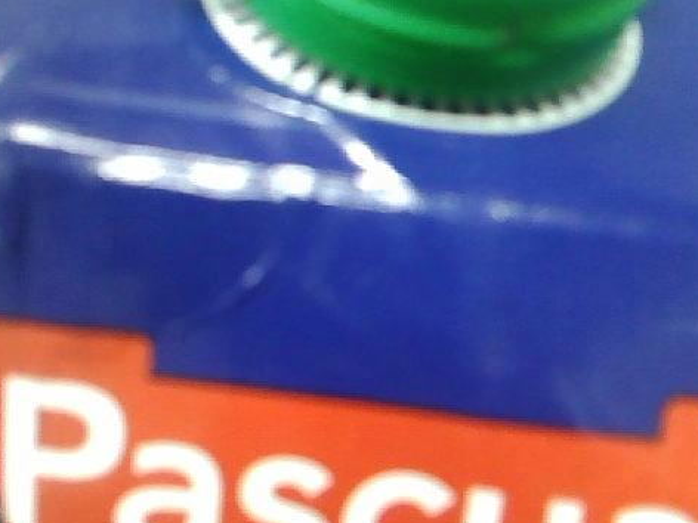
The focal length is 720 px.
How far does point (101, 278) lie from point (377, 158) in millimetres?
20

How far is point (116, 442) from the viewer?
5.3 centimetres

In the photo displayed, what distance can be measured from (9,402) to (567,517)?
4.2 cm

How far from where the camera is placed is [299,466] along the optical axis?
5.4 centimetres

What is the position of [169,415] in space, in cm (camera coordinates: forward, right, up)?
(5.2, -1.3, -1.1)

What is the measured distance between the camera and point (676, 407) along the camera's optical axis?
0.170 ft

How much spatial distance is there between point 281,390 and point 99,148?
0.021 m

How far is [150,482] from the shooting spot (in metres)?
0.055

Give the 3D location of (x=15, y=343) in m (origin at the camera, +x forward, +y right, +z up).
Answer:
(0.050, -0.023, -0.006)

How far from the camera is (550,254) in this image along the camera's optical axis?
47mm

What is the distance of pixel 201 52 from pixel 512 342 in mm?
29

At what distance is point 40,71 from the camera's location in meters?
0.047

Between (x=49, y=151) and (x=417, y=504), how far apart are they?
0.119 feet

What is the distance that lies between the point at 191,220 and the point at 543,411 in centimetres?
2.8

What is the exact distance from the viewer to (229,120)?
0.155ft

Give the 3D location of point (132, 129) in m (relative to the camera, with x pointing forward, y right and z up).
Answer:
(0.046, -0.014, 0.008)

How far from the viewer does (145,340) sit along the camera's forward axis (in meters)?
0.050

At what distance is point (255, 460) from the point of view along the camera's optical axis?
0.054 meters
